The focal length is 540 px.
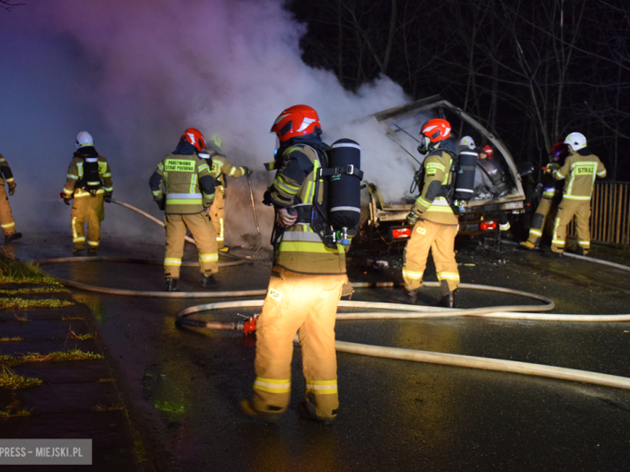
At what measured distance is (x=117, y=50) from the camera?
485 inches

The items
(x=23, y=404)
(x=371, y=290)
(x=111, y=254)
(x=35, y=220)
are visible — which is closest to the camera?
(x=23, y=404)

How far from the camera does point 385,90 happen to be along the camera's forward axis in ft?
34.9

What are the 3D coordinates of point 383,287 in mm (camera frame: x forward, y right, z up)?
(6442, 819, -617)

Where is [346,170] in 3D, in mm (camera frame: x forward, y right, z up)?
(3009, 178, 369)

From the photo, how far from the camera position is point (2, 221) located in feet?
30.5

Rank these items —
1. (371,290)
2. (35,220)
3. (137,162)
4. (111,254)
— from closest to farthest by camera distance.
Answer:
(371,290), (111,254), (35,220), (137,162)

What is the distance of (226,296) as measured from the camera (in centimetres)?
575

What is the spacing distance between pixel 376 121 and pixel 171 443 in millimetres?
6197

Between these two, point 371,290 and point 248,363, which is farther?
point 371,290

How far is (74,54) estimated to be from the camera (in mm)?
14737

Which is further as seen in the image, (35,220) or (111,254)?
(35,220)

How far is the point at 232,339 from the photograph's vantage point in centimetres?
451

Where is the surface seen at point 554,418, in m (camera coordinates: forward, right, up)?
(3.21, 1.44, -1.10)

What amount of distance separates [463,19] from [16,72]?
42.1 ft

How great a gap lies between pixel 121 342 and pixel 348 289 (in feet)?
7.03

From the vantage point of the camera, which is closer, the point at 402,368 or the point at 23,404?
the point at 23,404

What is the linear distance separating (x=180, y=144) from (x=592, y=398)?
466 centimetres

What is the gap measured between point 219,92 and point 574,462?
341 inches

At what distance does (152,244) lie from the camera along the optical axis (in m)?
9.61

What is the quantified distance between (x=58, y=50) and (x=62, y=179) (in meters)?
4.26

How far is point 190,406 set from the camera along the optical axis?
3265 mm

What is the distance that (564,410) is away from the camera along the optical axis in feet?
10.9
